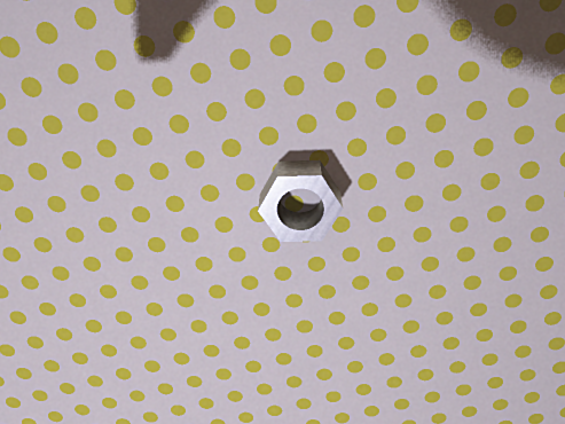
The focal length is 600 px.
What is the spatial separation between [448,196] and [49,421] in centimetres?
15.5

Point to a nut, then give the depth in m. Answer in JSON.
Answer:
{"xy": [300, 221], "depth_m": 0.163}

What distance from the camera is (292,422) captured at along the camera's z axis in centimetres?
20.7

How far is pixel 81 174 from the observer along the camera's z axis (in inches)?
6.44

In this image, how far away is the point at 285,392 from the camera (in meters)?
0.20

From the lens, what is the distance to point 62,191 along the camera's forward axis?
16.6 cm

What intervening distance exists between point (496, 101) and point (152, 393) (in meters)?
0.14

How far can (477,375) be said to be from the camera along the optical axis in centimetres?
19.5

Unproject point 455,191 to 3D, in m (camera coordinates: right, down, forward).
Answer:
(0.047, -0.005, 0.164)

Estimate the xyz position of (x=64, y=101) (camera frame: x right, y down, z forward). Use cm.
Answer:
(-5.6, -2.8, 15.4)

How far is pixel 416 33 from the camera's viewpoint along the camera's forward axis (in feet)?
0.47

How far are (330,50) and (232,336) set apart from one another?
93 mm

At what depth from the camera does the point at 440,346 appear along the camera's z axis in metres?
0.19

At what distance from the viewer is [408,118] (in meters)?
0.15
